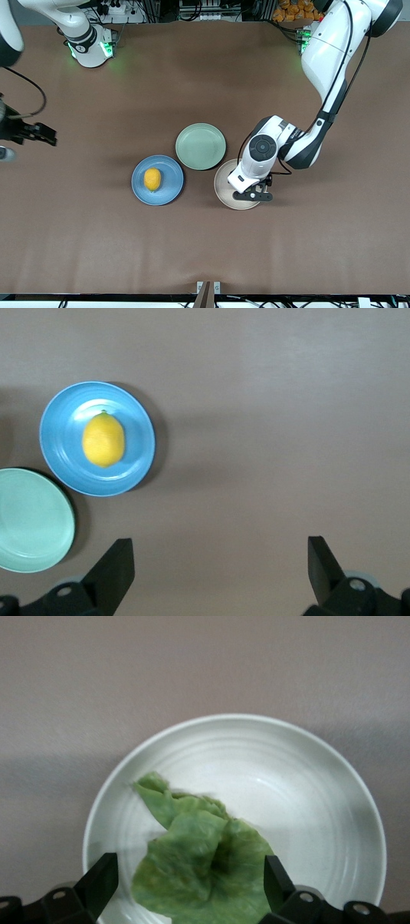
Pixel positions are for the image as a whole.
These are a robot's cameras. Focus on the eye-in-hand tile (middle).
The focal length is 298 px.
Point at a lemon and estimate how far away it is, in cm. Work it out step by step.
Pixel: (104, 440)
Endpoints: (87, 424), (120, 458)
Apparent size = √((120 - 87)² + (458 - 424)²) = 47 px
Physical size ≈ 7.2 cm
Distance = focal length × physical size / apparent size = 298 × 7.2 / 47 = 45.7 cm
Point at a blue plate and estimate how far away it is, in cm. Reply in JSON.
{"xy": [62, 466], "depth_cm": 51.5}
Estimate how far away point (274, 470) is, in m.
0.513
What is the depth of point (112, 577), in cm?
12.4
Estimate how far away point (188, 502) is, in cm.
53.0
